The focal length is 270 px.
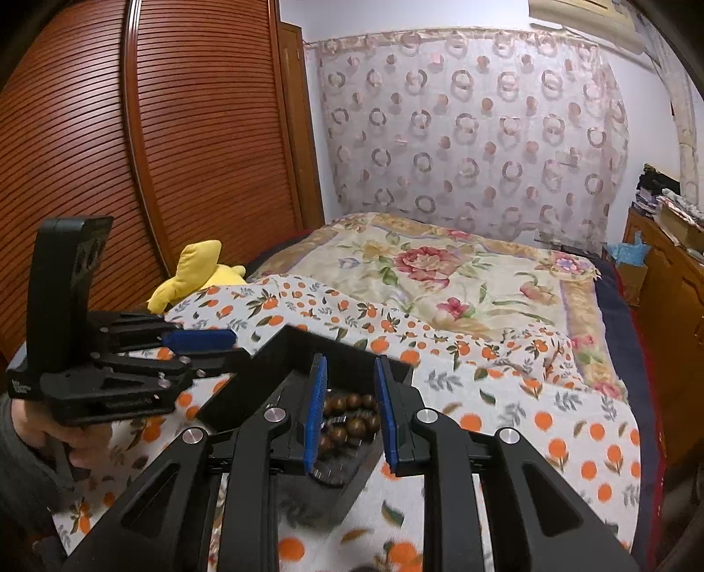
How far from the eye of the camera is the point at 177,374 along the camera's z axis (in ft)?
0.41

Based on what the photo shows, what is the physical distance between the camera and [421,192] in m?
1.87

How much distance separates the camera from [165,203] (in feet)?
2.26

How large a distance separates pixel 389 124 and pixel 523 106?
98.4cm

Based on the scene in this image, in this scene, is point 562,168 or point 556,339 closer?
point 556,339

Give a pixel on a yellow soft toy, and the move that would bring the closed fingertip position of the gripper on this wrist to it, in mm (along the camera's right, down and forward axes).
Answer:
(198, 273), offset (-366, -94, 446)

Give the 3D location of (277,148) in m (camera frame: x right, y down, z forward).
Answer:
(-0.330, -0.671, 1.068)

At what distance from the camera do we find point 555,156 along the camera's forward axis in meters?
1.21

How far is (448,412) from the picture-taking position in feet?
0.72

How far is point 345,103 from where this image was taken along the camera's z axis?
1.71 m

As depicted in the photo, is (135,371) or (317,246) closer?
(135,371)

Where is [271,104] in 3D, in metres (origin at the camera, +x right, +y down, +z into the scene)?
(-0.353, -0.855, 0.945)

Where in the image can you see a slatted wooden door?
[132,132]

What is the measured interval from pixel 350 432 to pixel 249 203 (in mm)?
1047

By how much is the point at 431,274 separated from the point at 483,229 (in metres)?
1.15

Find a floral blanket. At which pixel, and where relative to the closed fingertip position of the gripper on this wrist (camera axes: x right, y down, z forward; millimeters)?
(440, 273), offset (325, -124, 822)

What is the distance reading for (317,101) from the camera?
1.77 meters

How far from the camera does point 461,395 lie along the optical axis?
0.756ft

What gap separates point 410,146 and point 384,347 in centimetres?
185.4

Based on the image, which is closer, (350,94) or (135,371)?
(135,371)
